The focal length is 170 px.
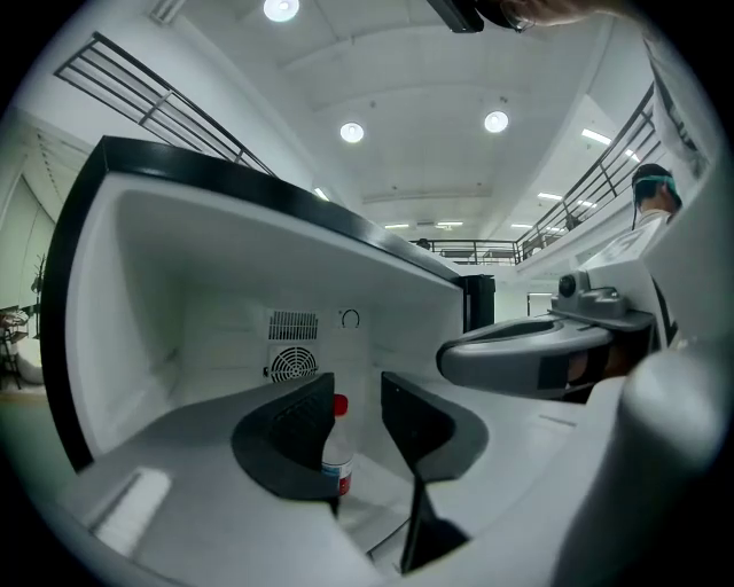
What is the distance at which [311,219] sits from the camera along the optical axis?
91 mm

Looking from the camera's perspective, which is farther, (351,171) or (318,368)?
(351,171)

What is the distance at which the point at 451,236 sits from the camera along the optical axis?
25.912 ft

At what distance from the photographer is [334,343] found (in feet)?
1.050

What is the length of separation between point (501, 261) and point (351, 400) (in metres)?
7.025

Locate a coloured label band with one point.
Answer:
(343, 475)

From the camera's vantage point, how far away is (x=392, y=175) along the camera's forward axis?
5.243m

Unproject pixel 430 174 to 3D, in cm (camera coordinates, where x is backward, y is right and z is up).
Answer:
(-496.7, 232.2, 386.3)

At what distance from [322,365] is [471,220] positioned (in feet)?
29.699

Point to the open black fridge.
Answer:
(162, 264)

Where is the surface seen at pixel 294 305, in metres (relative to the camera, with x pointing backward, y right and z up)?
(-0.273, -0.109, -0.025)

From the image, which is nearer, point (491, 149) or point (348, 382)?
point (348, 382)

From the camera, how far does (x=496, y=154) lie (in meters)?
3.495

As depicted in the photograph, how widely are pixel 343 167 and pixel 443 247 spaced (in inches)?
172.28

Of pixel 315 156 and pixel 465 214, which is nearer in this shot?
pixel 315 156

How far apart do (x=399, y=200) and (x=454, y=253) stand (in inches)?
119.47

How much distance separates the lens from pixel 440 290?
0.751ft

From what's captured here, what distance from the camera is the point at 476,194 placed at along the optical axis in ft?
17.503

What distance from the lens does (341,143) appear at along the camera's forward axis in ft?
13.410
